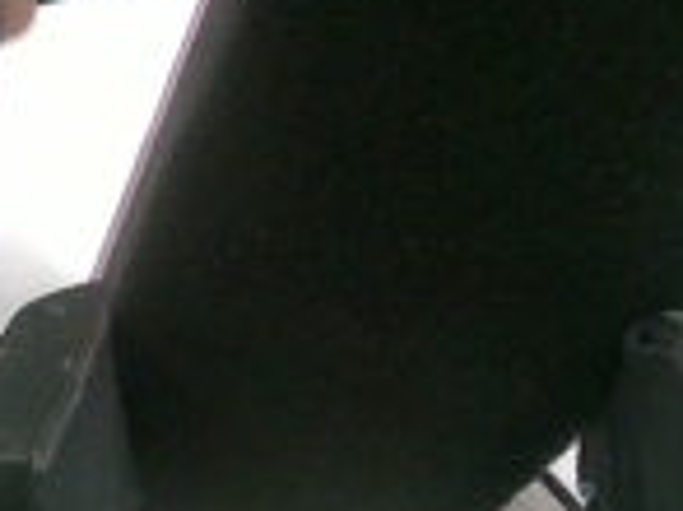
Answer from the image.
Could you estimate how far pixel (559,174) is from the camera?
A: 2.1 inches
B: 1.3 inches
C: 5.1 inches
D: 3.3 inches
Answer: D
What is the depth value of pixel (229,304)?
A: 6.3 inches
B: 3.5 inches
Answer: B
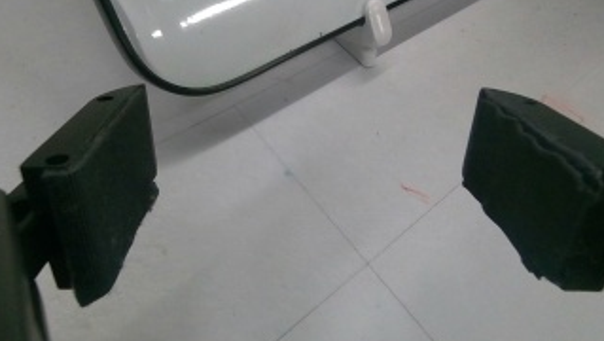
Could you estimate how far pixel (557,173) is from the camera?
A: 3.0 inches
B: 4.8 inches
Answer: A
What is the depth value of pixel (144,97)?
A: 0.8 inches
B: 0.4 inches
C: 1.8 inches
D: 3.8 inches
Answer: D
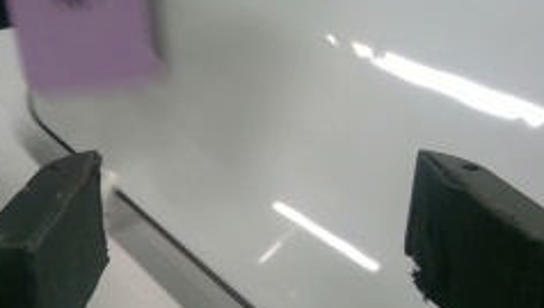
Could you estimate how far pixel (10,245) is from the camera?
A: 1.5 inches
B: 6.8 inches
C: 2.5 inches
D: 4.2 inches
Answer: C
What is the depth value of pixel (307,151)?
A: 8.5 inches
B: 17.6 inches
Answer: A
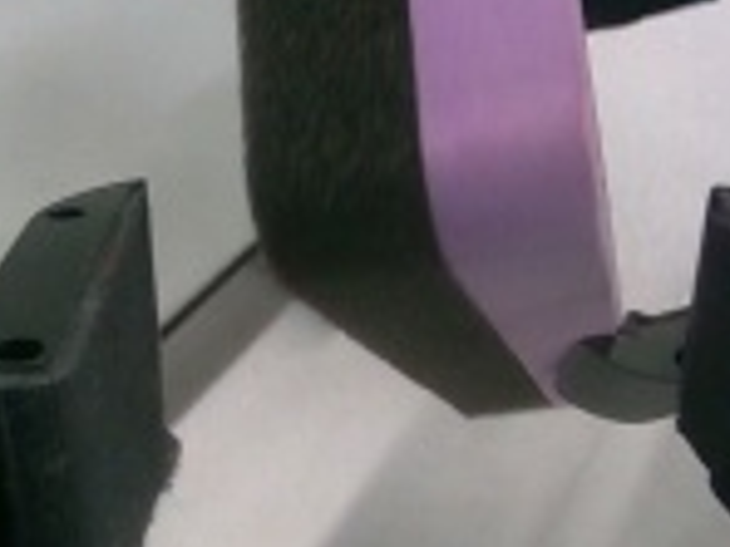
Could you estimate how far pixel (234,500) is from the camera?
A: 8.8 inches
B: 15.1 inches
C: 5.1 inches
Answer: A
What is the depth value of pixel (702,32)?
A: 6.3 inches
B: 10.1 inches
C: 16.4 inches
Answer: C
